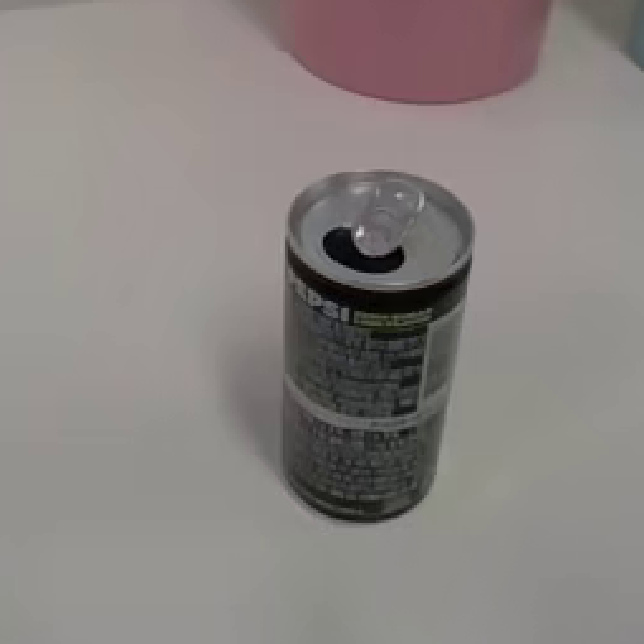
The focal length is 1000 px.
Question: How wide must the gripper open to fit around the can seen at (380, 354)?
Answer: 5.0 cm

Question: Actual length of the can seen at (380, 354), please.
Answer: I'd say 11.2 cm.

